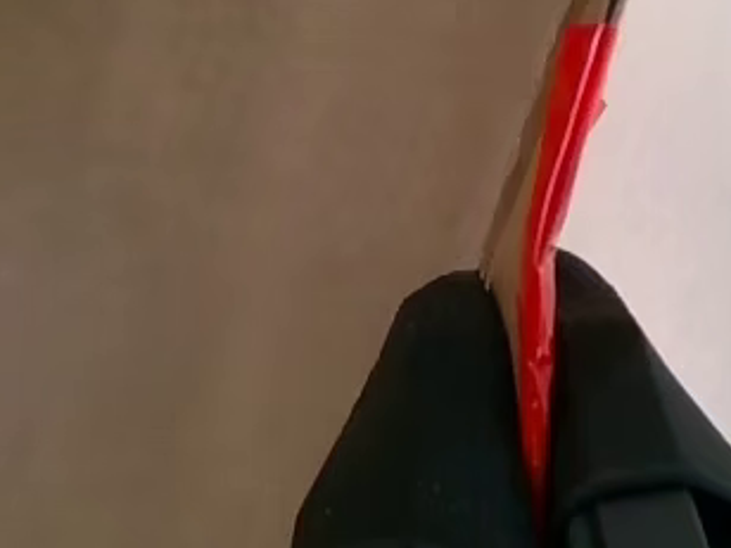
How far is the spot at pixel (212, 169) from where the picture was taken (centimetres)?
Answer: approx. 20.9 cm
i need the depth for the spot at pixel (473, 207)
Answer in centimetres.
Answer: approx. 19.0 cm
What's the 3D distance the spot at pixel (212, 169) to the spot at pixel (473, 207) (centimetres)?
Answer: approx. 5.9 cm
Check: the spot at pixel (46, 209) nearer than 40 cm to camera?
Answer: yes
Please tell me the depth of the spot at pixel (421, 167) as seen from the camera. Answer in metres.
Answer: approx. 0.195 m
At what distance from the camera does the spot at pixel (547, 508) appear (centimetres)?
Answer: approx. 6.4 cm
